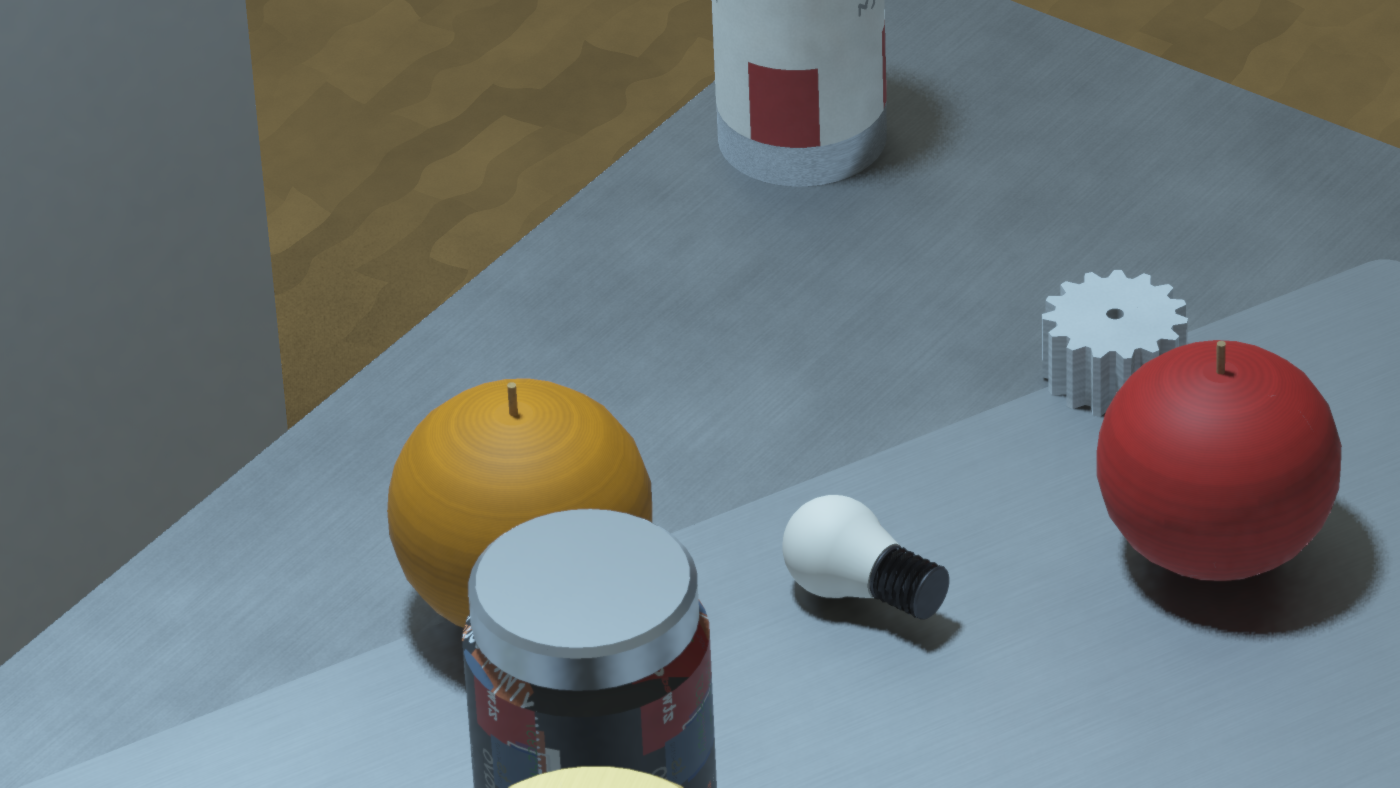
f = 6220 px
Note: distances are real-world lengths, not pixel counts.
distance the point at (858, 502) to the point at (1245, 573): 11 cm
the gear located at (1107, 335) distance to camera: 185 cm
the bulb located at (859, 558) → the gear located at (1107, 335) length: 13 cm
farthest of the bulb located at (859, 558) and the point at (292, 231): the point at (292, 231)
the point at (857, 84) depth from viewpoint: 193 cm
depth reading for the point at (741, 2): 191 cm
